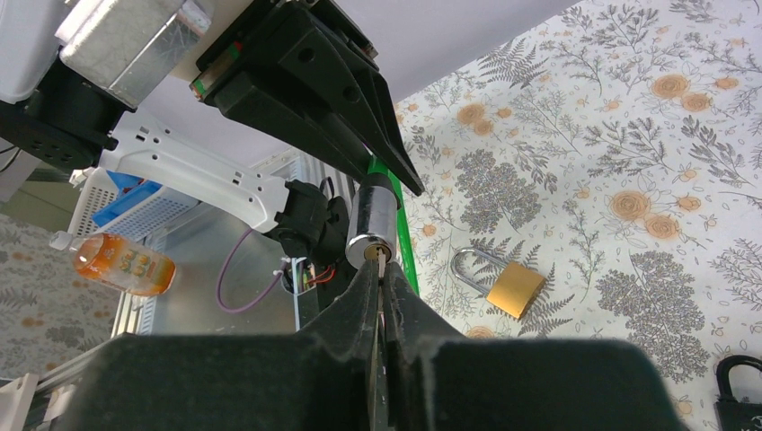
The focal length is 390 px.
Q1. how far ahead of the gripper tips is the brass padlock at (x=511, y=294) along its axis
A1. Around 13.9 cm to go.

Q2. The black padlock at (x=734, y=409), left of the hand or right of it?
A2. My answer: right.

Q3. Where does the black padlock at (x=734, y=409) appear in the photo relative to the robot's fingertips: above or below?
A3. In the photo, the black padlock at (x=734, y=409) is below the robot's fingertips.

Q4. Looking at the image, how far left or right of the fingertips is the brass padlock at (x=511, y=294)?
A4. For the brass padlock at (x=511, y=294): 14.7 cm to the right.

